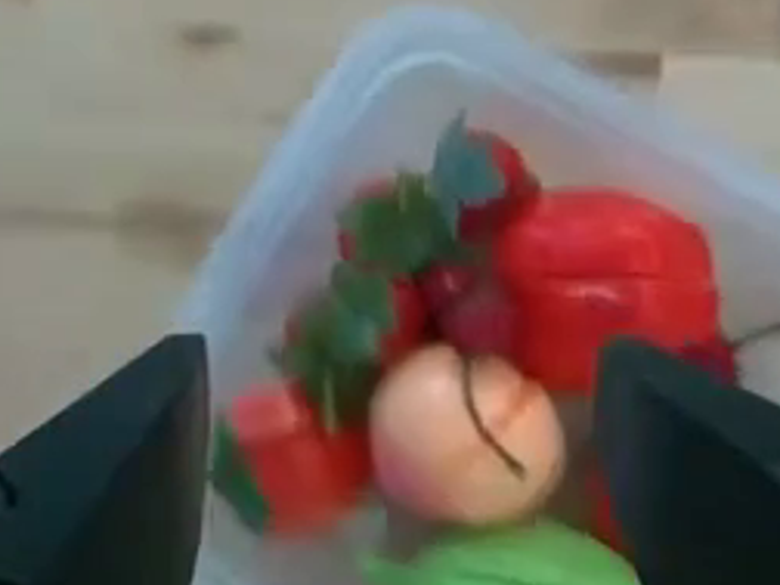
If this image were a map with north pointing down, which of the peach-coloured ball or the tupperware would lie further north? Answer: the peach-coloured ball
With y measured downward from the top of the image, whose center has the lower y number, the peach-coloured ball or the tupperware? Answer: the tupperware
